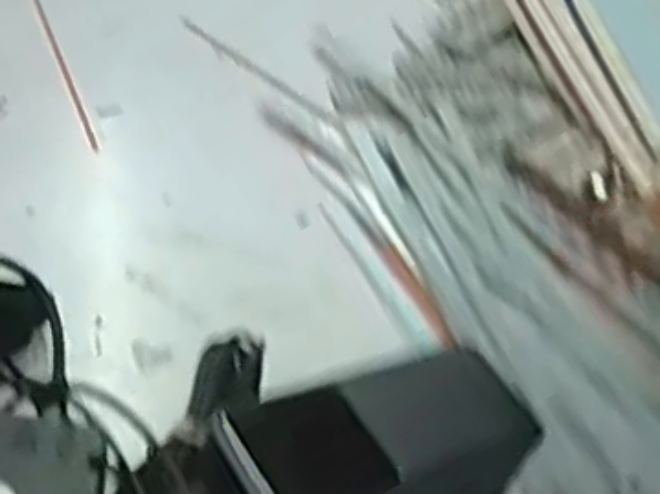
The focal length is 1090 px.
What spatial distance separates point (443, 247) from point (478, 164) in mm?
81

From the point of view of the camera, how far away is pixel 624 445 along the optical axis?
491 mm

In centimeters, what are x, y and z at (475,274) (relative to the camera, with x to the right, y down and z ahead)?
(6.7, 1.3, 53.8)

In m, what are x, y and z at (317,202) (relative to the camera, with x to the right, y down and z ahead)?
(-0.007, -0.023, 0.567)

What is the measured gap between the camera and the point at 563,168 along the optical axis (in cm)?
61.3

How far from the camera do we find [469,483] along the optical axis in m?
0.450

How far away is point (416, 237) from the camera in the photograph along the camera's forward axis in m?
0.553

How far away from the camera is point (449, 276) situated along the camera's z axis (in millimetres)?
536

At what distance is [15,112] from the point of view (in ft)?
1.926

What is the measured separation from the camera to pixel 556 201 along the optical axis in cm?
60.2

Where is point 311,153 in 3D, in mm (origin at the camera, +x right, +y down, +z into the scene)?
(-11, -51, 599)

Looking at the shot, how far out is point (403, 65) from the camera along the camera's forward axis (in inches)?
25.97

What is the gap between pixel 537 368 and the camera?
50.7 cm
